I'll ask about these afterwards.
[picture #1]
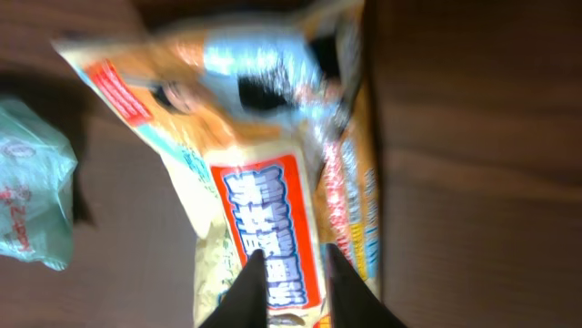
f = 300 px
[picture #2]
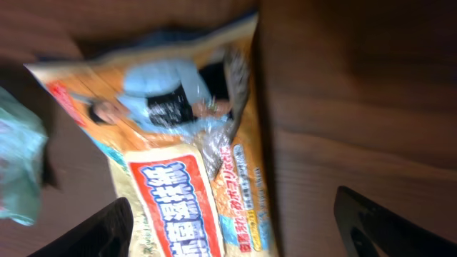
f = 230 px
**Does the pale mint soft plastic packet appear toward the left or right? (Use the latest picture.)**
Left

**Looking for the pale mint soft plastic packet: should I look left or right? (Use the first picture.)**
Left

